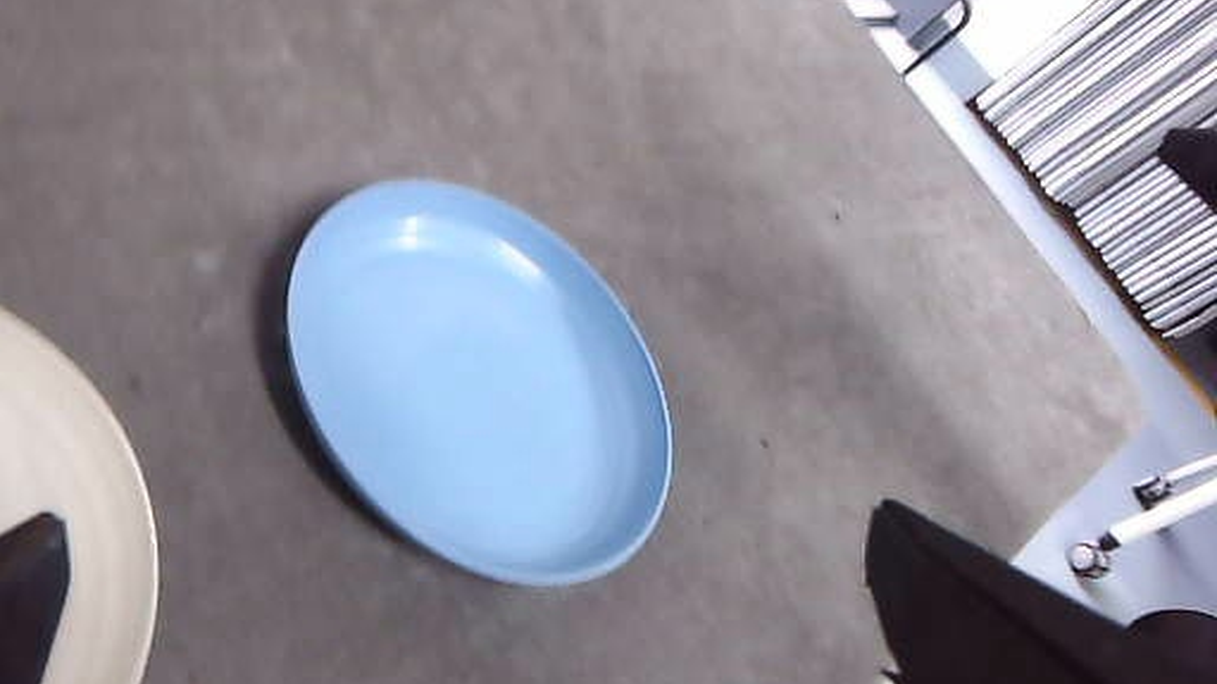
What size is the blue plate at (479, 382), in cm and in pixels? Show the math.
Real size ≈ 19.8 cm
Edges: (318, 222), (640, 544)
Apparent size = √((640 - 318)² + (544 - 222)²) = 455 px
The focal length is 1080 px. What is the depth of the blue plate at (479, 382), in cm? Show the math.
Distance from the camera = focal length · real size / apparent size = 1080 · 19.8 / 455 = 47.0 cm
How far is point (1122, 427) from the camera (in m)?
0.860
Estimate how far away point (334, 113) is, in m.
0.554
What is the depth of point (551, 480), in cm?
48.7
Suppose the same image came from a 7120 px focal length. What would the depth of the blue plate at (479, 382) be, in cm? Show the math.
Distance from the camera = focal length · real size / apparent size = 7120 · 19.8 / 455 = 309.8 cm
